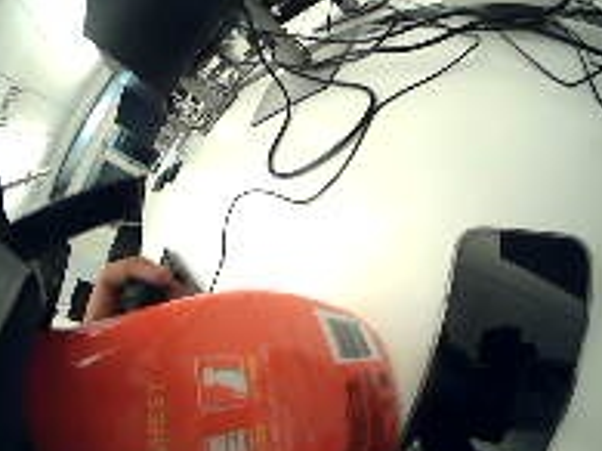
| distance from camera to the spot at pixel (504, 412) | 5.5 cm. |
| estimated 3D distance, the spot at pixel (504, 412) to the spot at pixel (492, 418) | 0.6 cm. |
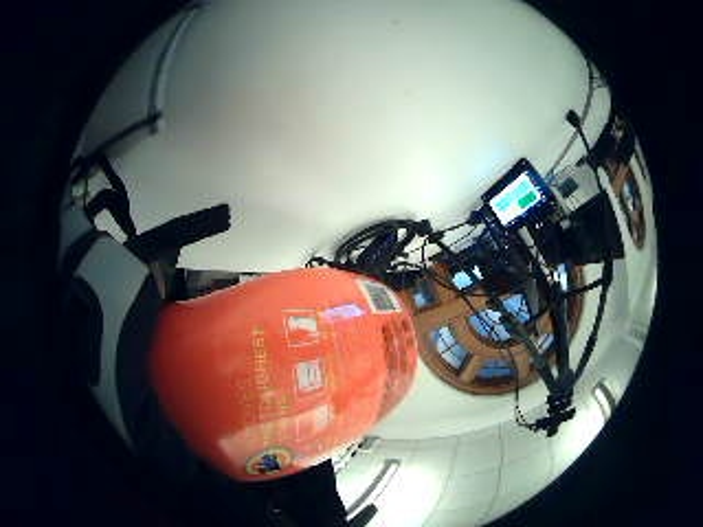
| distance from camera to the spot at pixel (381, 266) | 28.0 cm. |
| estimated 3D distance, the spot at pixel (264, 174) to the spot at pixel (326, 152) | 4.9 cm. |
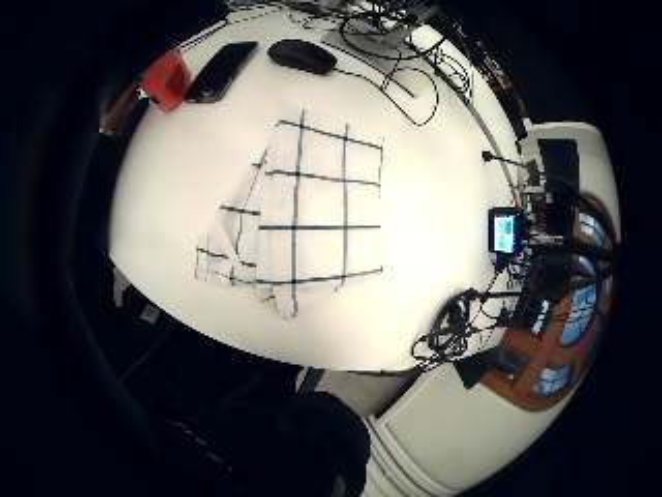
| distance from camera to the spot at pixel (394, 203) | 23.0 cm. |
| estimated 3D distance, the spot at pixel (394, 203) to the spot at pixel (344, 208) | 9.7 cm. |
